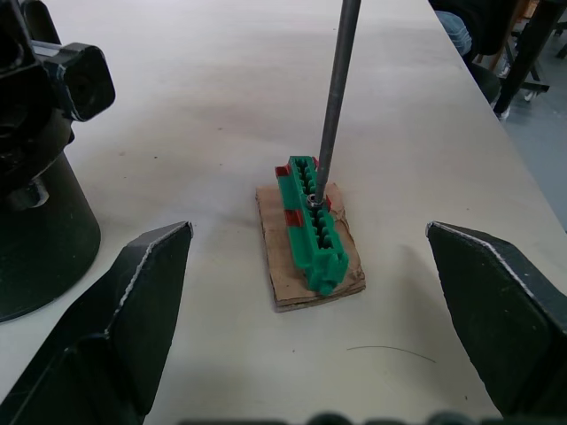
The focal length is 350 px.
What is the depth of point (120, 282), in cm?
6.5
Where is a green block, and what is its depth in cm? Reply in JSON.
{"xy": [317, 251], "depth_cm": 9.2}
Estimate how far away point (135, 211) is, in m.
0.125
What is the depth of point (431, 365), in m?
0.088
